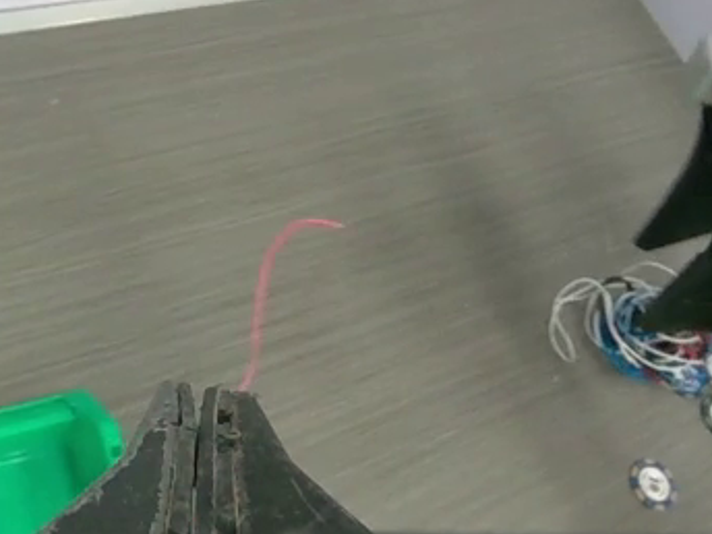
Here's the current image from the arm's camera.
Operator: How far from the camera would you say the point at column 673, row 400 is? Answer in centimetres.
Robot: 79.0 centimetres
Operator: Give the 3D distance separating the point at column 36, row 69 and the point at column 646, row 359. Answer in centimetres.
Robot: 55.6 centimetres
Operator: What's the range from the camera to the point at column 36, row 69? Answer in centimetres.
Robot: 68.6 centimetres
